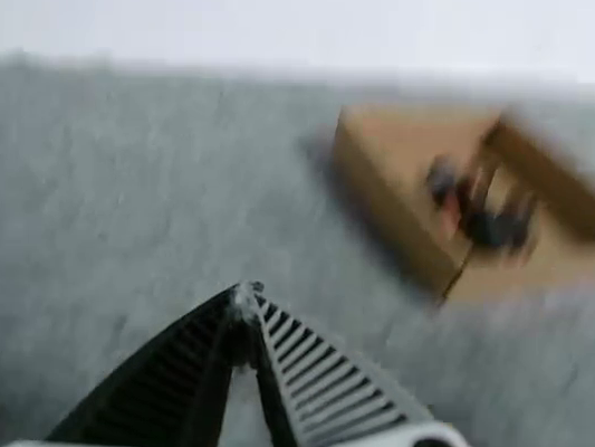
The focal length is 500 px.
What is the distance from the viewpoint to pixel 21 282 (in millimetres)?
240

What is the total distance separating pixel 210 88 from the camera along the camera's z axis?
43.1 centimetres

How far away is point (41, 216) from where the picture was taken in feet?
0.908

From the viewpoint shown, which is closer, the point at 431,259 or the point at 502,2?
the point at 431,259

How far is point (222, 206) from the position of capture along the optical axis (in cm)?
31.3

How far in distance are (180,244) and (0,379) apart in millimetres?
110

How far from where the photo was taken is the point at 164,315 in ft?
0.790

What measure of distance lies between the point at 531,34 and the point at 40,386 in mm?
535

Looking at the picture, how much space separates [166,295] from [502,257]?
208mm

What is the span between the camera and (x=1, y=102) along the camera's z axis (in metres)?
0.356

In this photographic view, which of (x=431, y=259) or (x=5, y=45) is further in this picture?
(x=5, y=45)

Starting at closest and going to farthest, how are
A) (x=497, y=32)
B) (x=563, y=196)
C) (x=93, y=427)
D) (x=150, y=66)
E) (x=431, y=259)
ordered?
1. (x=93, y=427)
2. (x=431, y=259)
3. (x=563, y=196)
4. (x=150, y=66)
5. (x=497, y=32)

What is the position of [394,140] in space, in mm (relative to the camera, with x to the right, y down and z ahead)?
(73, -62, 382)

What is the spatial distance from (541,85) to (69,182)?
50.8cm

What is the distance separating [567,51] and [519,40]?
6.4cm

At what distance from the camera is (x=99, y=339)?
0.738 feet

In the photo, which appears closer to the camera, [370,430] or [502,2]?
[370,430]

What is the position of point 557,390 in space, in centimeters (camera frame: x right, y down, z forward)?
(12.5, 8.0, 24.8)

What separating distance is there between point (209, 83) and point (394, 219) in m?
0.216

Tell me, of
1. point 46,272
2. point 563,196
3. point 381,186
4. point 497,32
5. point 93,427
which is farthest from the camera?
point 497,32

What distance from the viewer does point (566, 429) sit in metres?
0.232

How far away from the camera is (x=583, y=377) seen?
0.847 ft

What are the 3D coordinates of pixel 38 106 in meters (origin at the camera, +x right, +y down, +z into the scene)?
(-0.189, -0.085, 0.361)
